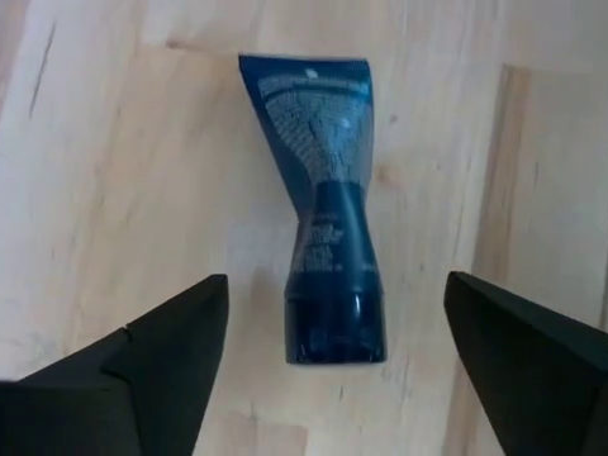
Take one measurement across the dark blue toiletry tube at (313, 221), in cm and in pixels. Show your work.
Physical size ≈ 8.6 cm
Edges: (305, 60), (320, 363)
Size in pixels = √((320 − 305)² + (363 − 60)²) = 303 px
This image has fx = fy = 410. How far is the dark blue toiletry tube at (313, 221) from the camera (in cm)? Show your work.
Distance = focal length × physical size / size in pixels = 410 × 8.6 / 303 = 11.6 cm
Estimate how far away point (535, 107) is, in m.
0.142
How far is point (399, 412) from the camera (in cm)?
13.5
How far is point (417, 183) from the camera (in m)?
0.142
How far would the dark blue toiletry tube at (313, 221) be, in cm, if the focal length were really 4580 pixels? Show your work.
Distance = focal length × physical size / size in pixels = 4580 × 8.6 / 303 = 130.0 cm
